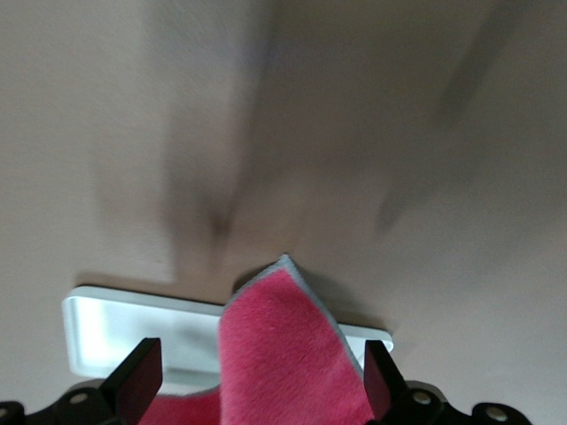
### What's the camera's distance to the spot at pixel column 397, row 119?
roughly 162 mm

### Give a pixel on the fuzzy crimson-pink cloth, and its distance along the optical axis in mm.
column 283, row 363, 195 mm

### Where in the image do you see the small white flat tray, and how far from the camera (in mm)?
column 134, row 323, 251 mm

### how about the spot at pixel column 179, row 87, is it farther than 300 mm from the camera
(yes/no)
no

